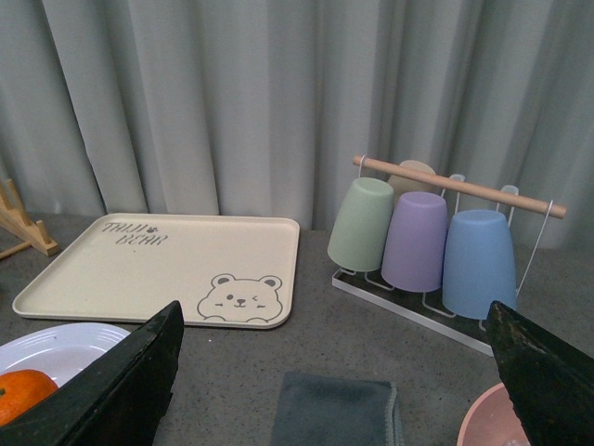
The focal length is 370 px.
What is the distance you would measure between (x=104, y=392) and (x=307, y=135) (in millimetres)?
584

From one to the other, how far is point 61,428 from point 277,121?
1.873ft

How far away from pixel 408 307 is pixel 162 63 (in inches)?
19.47

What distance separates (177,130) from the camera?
60.2 cm

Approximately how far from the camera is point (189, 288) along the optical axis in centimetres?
53.7

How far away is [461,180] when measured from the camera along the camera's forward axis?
461mm

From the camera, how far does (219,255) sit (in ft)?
1.989

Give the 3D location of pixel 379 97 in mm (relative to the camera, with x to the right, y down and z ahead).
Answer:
(129, -206, 581)

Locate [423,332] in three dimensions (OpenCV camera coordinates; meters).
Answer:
(0.160, 0.132, 0.466)

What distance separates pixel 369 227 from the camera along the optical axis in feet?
1.494

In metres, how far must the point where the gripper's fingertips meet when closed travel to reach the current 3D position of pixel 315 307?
0.414

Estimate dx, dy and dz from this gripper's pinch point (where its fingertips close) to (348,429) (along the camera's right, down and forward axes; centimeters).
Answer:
(4.1, 16.9, 24.8)

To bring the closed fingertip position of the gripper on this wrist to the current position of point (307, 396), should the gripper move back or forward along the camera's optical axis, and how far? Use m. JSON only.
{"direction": "forward", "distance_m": 0.279}

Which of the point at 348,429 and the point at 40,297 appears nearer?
the point at 348,429

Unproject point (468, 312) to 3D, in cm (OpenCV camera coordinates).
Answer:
(18.8, 9.4, 40.6)

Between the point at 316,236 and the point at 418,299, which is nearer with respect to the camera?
the point at 418,299

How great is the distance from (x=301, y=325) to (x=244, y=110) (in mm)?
347

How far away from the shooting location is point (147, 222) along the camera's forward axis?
69.6 cm

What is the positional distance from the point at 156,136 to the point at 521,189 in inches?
25.36

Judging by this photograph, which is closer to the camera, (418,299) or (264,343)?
(264,343)

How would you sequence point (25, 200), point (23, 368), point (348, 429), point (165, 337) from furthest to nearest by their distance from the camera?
point (25, 200), point (23, 368), point (348, 429), point (165, 337)

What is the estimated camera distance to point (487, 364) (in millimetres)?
423

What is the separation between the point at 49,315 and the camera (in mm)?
486

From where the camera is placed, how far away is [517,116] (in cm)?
56.3

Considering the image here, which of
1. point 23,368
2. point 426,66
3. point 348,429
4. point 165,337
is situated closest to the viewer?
point 165,337

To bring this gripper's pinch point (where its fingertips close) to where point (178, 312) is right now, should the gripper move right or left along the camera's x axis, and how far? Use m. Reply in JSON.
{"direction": "left", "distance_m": 0.039}

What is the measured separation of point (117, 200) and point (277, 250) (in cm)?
32.8
